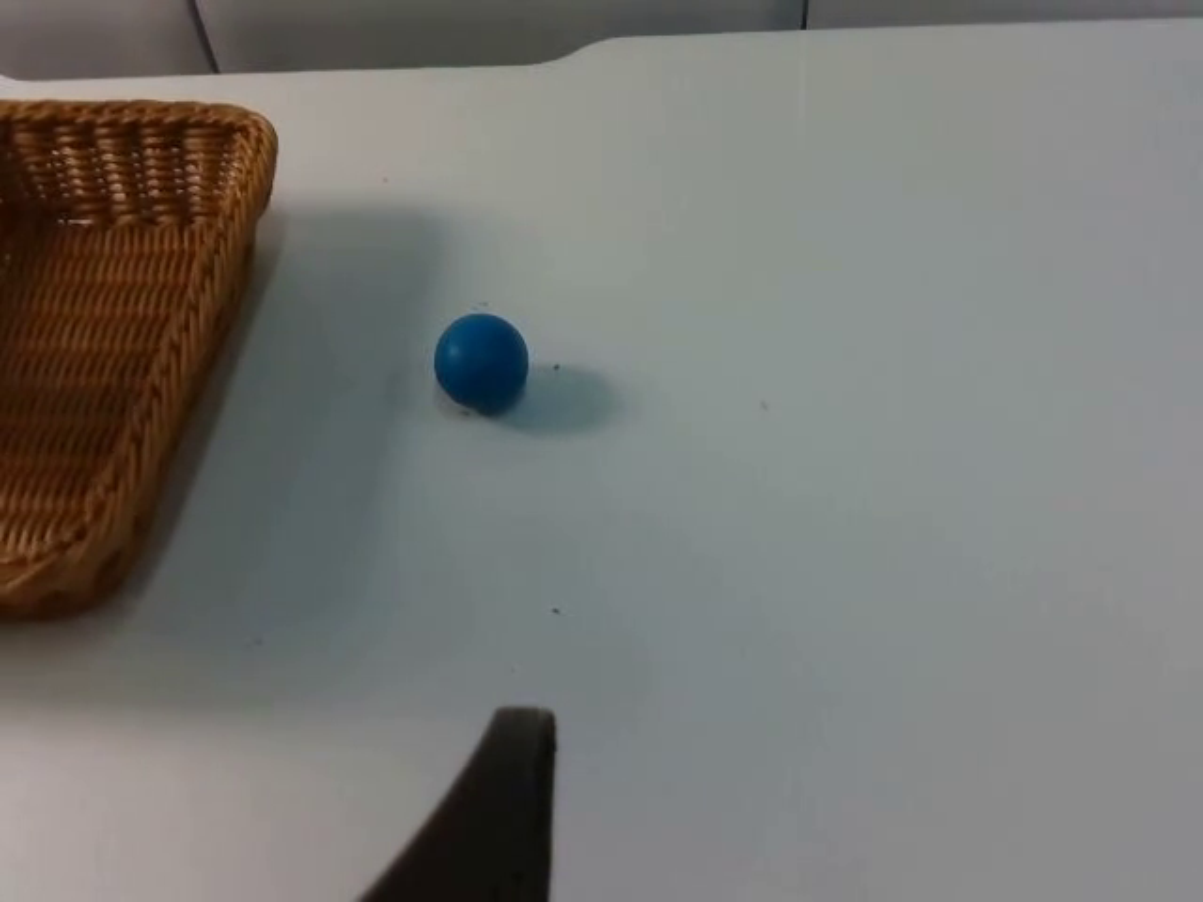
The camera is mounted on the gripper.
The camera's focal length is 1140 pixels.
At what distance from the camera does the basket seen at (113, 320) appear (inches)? Around 22.1 inches.
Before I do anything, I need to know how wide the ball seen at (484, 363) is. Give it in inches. Close to 1.7 inches.
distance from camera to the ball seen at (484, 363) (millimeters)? 500 millimeters, roughly.
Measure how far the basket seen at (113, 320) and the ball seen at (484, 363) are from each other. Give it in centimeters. I get 19.7 centimeters.
